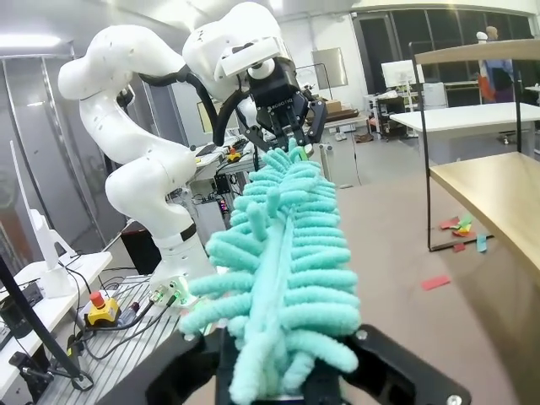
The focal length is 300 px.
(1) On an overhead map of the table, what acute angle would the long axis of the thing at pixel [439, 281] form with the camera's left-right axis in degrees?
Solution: 1 deg
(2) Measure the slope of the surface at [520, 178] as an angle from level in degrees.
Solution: 1 deg
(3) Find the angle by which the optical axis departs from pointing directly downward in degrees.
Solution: 69 deg
